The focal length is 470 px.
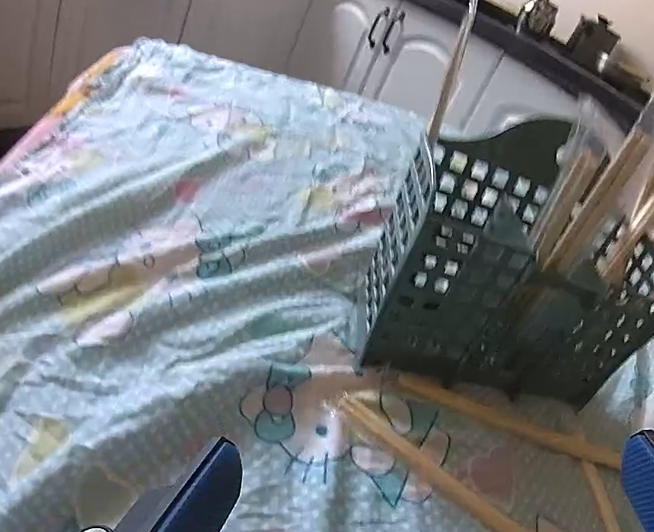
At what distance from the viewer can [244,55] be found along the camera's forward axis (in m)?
1.477

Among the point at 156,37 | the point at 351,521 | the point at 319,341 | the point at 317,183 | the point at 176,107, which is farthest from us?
the point at 156,37

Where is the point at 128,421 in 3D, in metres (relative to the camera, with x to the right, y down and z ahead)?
(-0.093, 0.066, 0.191)

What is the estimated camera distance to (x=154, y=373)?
8.89 inches

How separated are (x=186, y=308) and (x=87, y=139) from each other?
8.69 inches

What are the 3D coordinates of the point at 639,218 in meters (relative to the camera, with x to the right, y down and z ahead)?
(0.207, -0.038, 0.266)

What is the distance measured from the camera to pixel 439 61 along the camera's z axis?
3.408 ft

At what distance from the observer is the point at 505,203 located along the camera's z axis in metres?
0.269

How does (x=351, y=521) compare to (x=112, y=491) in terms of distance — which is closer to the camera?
(x=112, y=491)

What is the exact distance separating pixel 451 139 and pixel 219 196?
0.185 metres

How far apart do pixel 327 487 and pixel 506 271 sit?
138 mm

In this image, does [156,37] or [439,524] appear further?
[156,37]

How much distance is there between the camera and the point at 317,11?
1412mm

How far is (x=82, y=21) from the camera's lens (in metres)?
1.097

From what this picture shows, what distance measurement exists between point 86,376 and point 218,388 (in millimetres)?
71

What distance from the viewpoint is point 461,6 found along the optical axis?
0.949 metres

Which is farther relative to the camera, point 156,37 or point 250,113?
point 156,37

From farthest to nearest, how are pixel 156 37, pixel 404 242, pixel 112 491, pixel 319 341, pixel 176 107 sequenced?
pixel 156 37 → pixel 176 107 → pixel 319 341 → pixel 404 242 → pixel 112 491

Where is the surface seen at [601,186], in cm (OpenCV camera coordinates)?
(11.5, -3.7, 17.6)

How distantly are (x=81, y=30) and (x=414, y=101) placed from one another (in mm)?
993

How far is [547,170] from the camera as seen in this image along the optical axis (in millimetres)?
262

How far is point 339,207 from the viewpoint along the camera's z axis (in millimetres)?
395

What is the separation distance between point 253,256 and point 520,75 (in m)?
0.800
